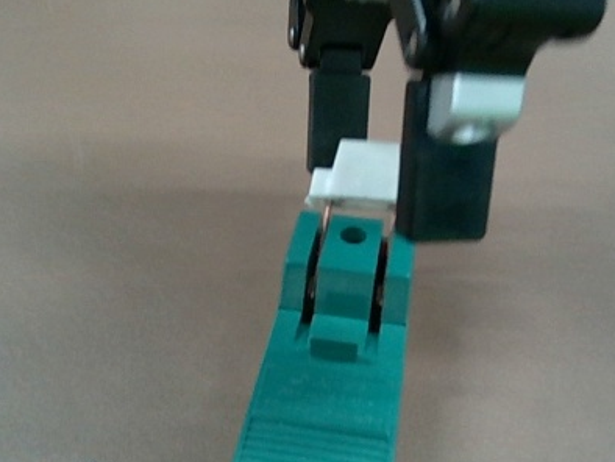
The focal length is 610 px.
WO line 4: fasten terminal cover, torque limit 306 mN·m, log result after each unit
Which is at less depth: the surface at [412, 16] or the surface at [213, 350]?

the surface at [412, 16]

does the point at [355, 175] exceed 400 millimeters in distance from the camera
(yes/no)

no

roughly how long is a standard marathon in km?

A standard marathon is about 42.2 km long.

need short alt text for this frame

White part held at a teal fixture

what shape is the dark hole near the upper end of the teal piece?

Round

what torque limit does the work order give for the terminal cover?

The torque limit is 306 mN·m.

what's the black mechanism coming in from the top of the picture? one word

Gripper

